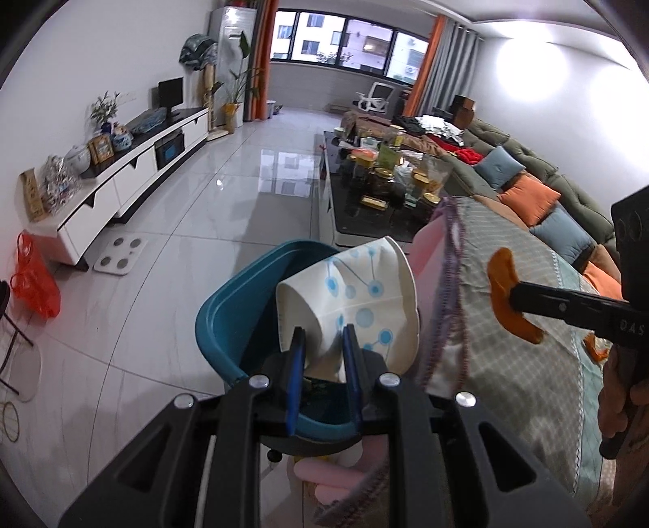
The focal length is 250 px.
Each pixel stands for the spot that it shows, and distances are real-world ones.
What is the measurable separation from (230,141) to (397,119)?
6.072 feet

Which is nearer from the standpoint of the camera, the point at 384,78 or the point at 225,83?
the point at 225,83

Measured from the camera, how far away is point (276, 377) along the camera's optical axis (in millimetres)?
83

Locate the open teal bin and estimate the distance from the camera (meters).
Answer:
(227, 321), 0.250 meters

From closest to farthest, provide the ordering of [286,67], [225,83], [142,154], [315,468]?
[315,468]
[142,154]
[225,83]
[286,67]

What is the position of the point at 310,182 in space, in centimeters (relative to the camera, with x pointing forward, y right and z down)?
(180.4, -12.0, -65.9)

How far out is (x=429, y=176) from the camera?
997 mm

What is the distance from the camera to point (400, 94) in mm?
3195

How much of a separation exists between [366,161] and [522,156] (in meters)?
1.826

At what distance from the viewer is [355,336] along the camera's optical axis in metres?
0.108

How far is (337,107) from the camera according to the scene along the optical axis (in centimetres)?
367.6

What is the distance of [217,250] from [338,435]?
3.839ft

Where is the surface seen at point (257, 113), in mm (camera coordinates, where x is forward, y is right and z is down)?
(2860, -939, -2160)

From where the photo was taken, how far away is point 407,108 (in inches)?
112.99

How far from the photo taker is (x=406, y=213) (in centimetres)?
94.4

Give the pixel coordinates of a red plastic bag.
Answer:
(35, 280)

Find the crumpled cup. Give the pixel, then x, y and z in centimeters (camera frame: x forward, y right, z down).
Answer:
(349,301), at (13.1, 1.2, 1.6)

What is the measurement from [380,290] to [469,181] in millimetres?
1940

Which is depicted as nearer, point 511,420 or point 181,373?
point 511,420

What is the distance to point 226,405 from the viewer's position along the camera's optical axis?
0.208 ft
